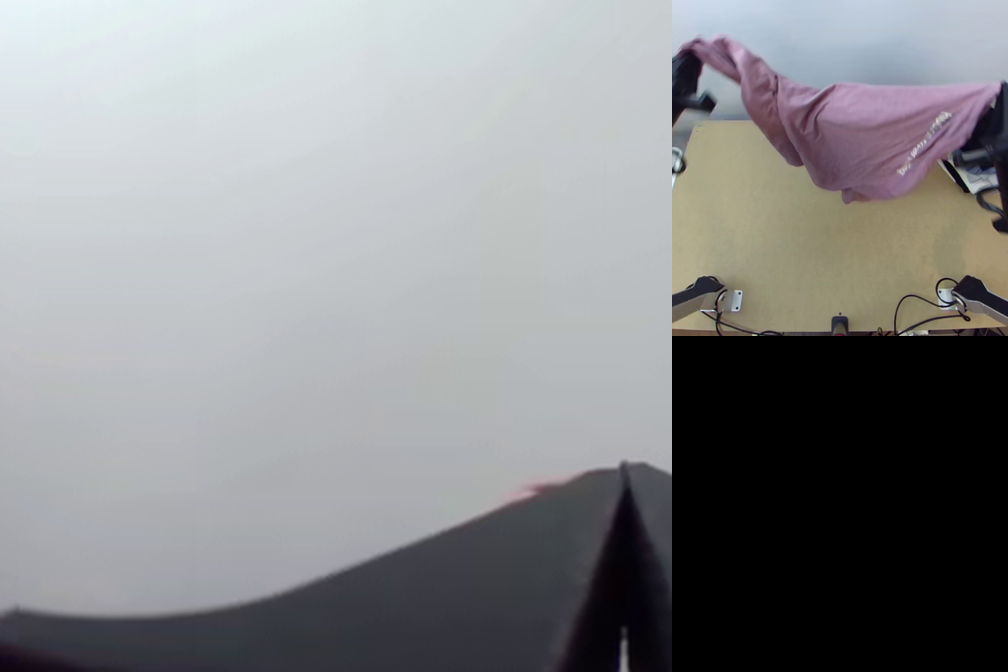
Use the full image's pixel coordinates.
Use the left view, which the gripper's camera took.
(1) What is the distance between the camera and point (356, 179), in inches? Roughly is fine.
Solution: 30 inches.
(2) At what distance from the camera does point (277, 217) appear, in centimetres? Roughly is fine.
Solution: 78 centimetres.
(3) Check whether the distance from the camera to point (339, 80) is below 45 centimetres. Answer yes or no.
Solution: No.
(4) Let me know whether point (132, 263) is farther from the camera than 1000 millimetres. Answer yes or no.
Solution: No.
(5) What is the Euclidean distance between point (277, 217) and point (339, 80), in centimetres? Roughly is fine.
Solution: 13 centimetres.
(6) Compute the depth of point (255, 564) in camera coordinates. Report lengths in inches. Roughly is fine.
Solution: 28 inches.
